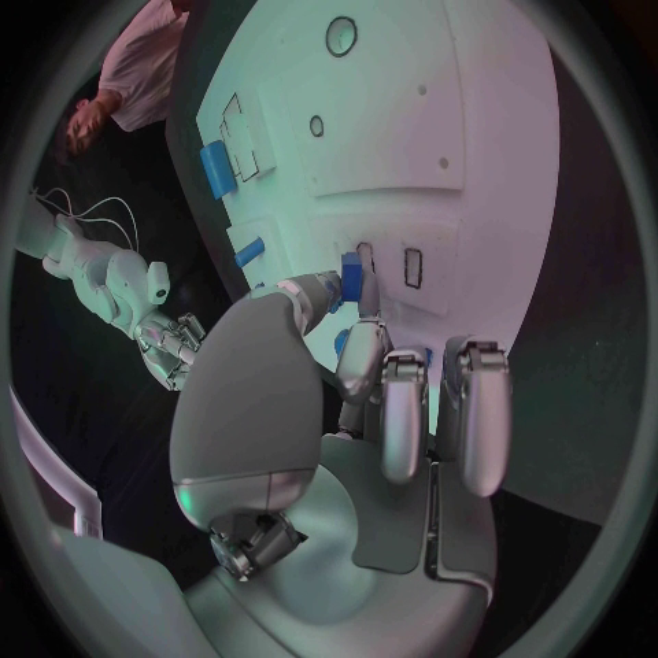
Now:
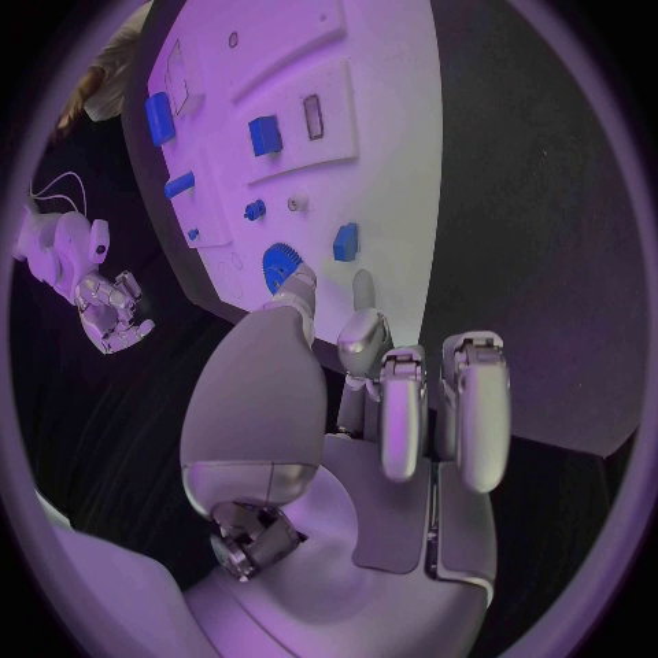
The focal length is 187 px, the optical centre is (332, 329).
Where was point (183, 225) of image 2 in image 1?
[244, 270]
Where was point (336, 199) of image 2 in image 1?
[418, 330]
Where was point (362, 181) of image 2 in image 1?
[445, 329]
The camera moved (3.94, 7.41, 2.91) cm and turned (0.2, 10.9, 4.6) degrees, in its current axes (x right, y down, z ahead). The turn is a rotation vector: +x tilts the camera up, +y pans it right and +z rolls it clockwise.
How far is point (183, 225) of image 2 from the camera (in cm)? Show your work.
Match in image 1: (244, 270)
Lens distortion: too large to triangulate
Depth by eye ~ 24.0 cm
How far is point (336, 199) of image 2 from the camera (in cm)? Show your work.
Match in image 1: (418, 330)
Lens distortion: too large to triangulate
Depth by eye ~ 12.7 cm
